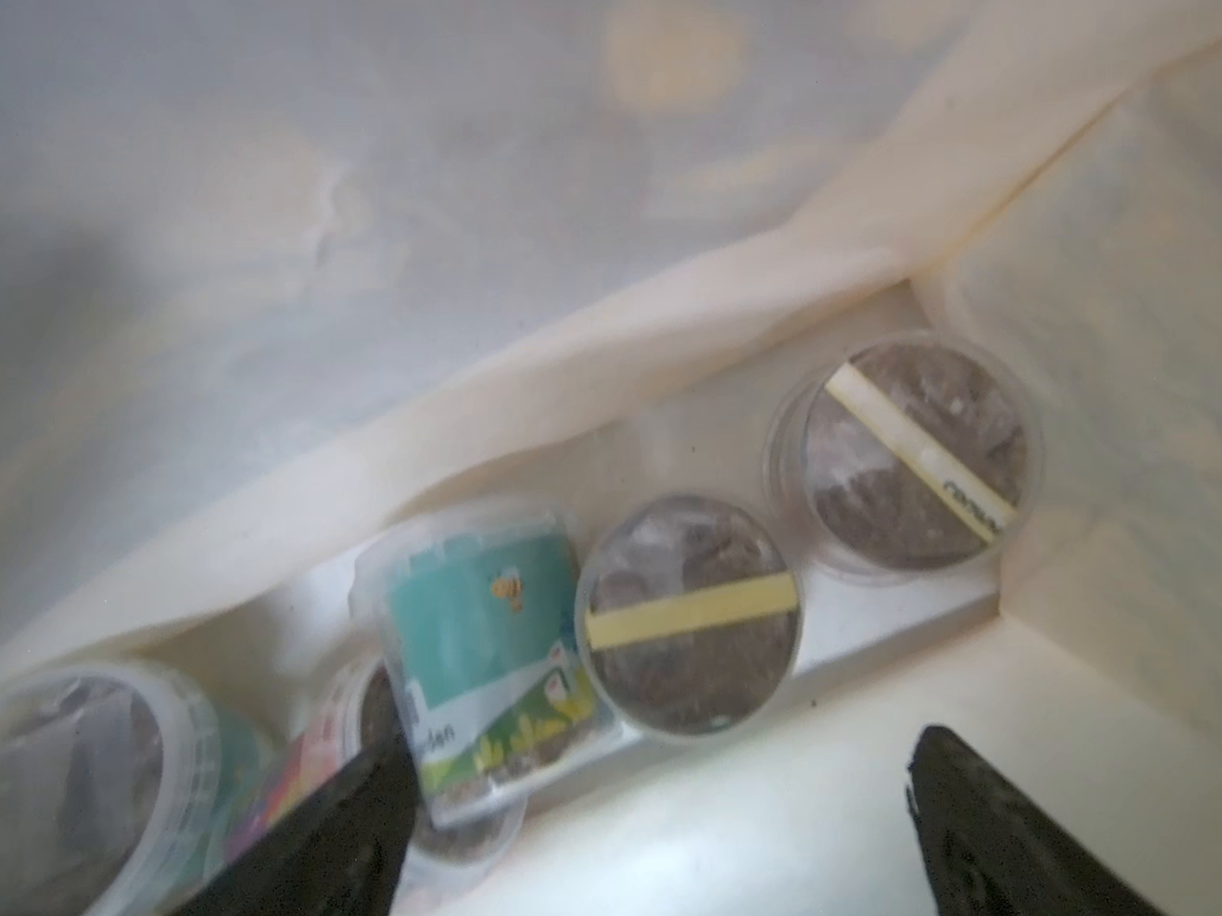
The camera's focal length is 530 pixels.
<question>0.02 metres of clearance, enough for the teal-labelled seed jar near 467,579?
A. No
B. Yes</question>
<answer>A</answer>
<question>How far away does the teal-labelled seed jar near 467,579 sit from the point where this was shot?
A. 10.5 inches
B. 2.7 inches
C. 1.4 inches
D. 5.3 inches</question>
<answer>D</answer>
